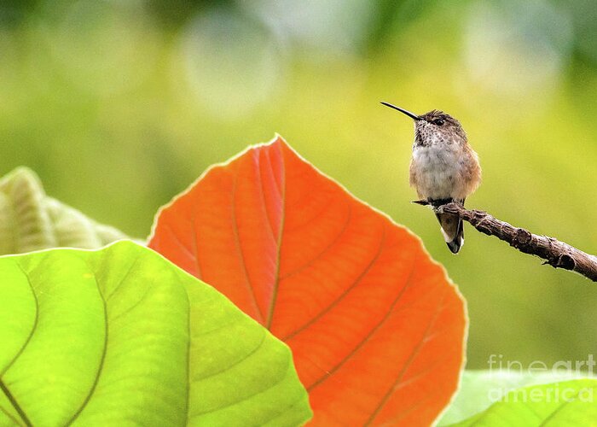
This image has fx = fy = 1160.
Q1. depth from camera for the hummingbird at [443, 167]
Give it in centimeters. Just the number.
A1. 49.3

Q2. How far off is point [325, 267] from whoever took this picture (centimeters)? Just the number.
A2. 28.5

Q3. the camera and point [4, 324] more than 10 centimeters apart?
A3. Yes

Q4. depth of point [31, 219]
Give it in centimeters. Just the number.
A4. 33.2

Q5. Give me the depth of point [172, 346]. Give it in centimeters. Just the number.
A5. 25.5

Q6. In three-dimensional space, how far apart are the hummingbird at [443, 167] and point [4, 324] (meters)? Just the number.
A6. 0.274

